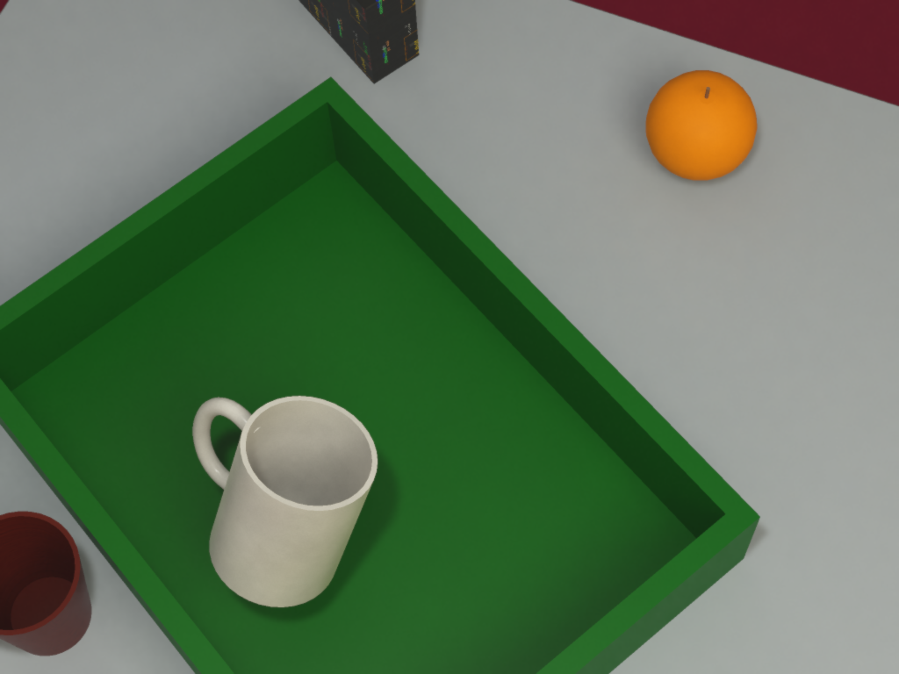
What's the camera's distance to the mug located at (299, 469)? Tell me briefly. Looks like 99.7 cm.
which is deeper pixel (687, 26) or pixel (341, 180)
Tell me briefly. Pixel (687, 26), I'd say.
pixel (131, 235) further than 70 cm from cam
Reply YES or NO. YES.
